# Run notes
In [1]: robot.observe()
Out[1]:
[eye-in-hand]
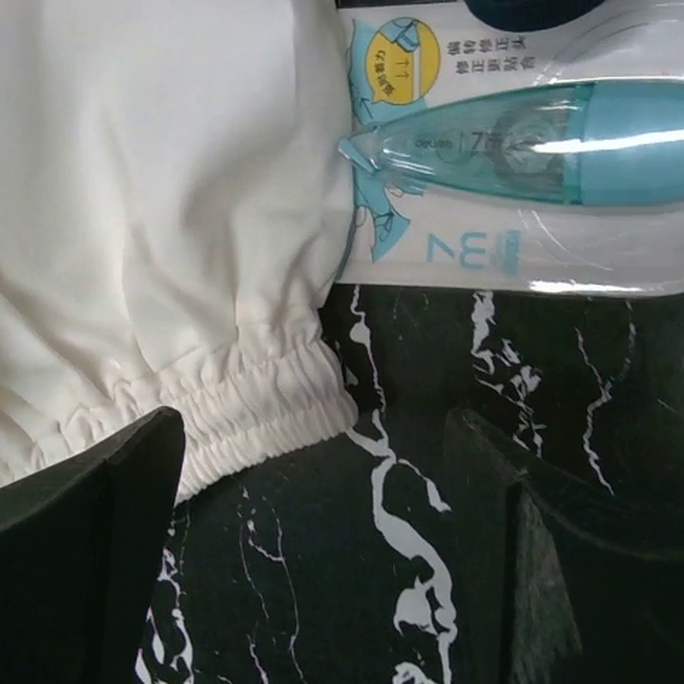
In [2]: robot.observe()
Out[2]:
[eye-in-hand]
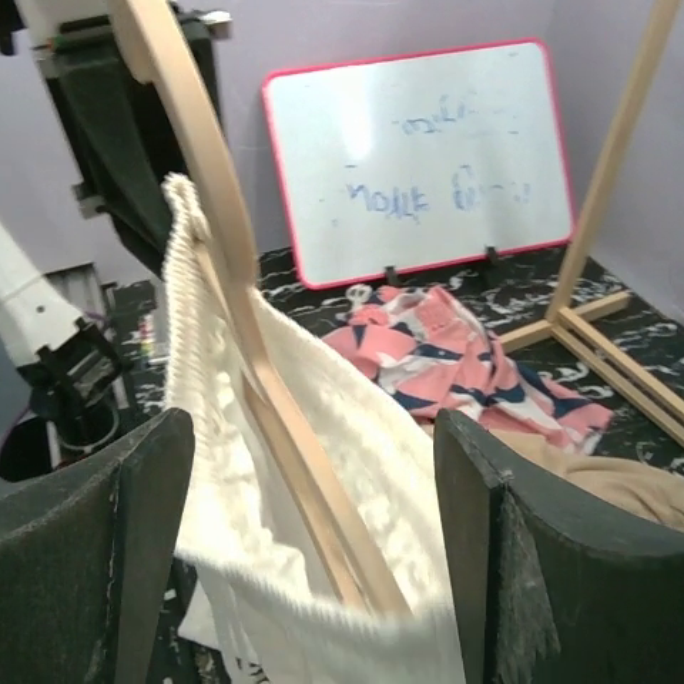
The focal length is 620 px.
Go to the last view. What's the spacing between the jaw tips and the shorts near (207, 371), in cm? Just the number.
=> 10.1
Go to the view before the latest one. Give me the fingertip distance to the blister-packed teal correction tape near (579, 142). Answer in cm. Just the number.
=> 9.0
